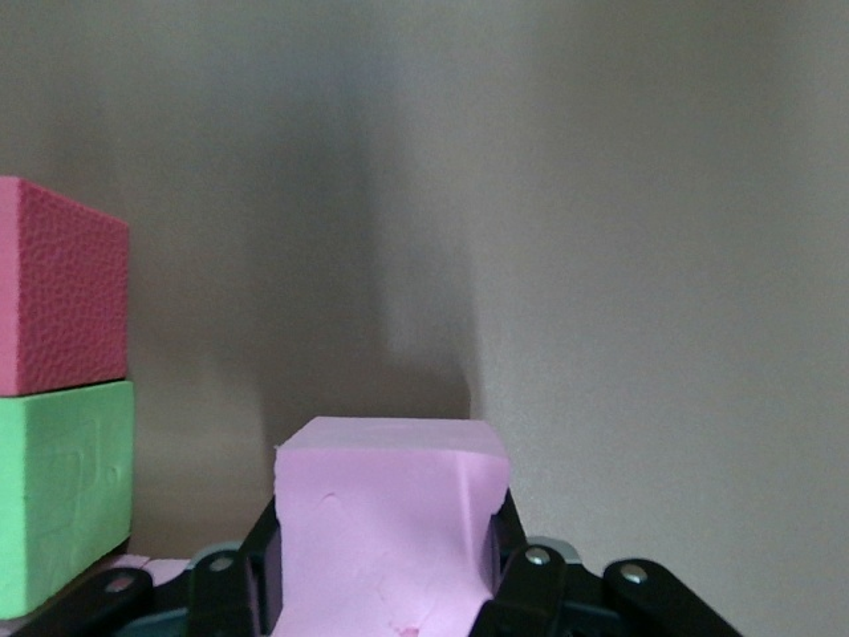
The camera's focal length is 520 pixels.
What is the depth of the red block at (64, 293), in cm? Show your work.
Actual size ≈ 5.9 cm
Endpoints: (64, 197), (64, 388)
Apparent size = 388 − 197 = 191 px
Distance from the camera = focal length × actual size ÷ apparent size = 520 × 5.9 ÷ 191 = 16.1 cm
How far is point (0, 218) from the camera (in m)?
0.139
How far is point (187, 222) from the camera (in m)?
0.199
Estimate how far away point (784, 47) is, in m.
0.221
